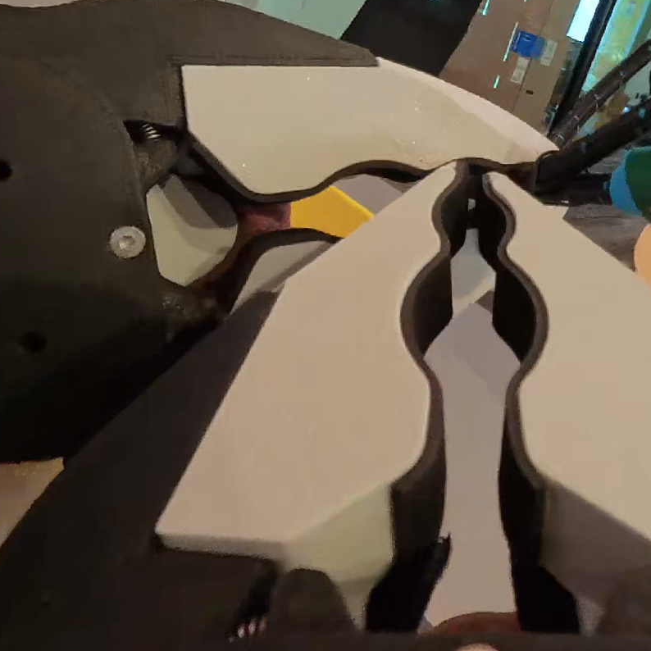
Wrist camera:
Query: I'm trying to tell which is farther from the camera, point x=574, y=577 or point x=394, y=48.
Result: point x=394, y=48
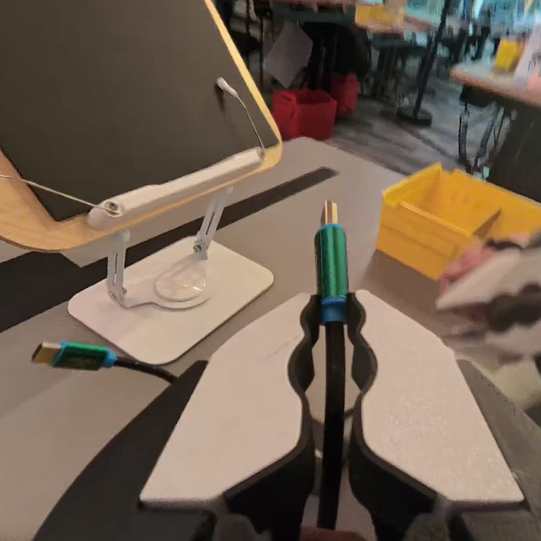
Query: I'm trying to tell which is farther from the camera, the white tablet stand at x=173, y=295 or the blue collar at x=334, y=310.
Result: the white tablet stand
